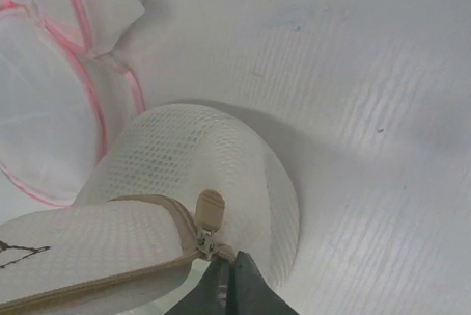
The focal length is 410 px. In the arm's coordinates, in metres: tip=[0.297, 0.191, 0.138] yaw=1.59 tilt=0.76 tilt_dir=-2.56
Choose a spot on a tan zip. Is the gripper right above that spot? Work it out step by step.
Tan zip: pixel (73, 294)
Where the gripper would land: (324, 196)
Gap right in the picture ≈ -0.036 m
Gap up in the picture ≈ -0.002 m
Picture right, in the arm's axes = (cos(yaw), sin(yaw)) = (cos(1.59), sin(1.59)) = (-0.019, 1.000)
Picture up, in the arm's axes = (-sin(yaw), cos(yaw)) = (-1.000, -0.019)
Move = gap right · picture right + gap up · picture up = -0.036 · (-0.019, 1.000) + (-0.002) · (-1.000, -0.019) = (0.003, -0.036) m
Target = tip + move = (0.297, 0.191) + (0.003, -0.036) = (0.300, 0.155) m
Distance to move = √(0.003² + (-0.036)²) = 0.036 m
Lined up (within 0.02 m)? 0.036 ≥ 0.02, so no
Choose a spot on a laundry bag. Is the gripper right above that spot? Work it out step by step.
Laundry bag: pixel (52, 99)
Where the gripper would land: (324, 196)
Gap right in the picture ≈ -0.226 m
Gap up in the picture ≈ 0.062 m
Picture right, in the arm's axes = (cos(yaw), sin(yaw)) = (cos(1.59), sin(1.59)) = (-0.019, 1.000)
Picture up, in the arm's axes = (-sin(yaw), cos(yaw)) = (-1.000, -0.019)
Move = gap right · picture right + gap up · picture up = -0.226 · (-0.019, 1.000) + 0.062 · (-1.000, -0.019) = (-0.058, -0.227) m
Target = tip + move = (0.297, 0.191) + (-0.058, -0.227) = (0.239, -0.036) m
Distance to move = √((-0.058)² + (-0.227)²) = 0.234 m
Lined up (within 0.02 m)? 0.234 ≥ 0.02, so no
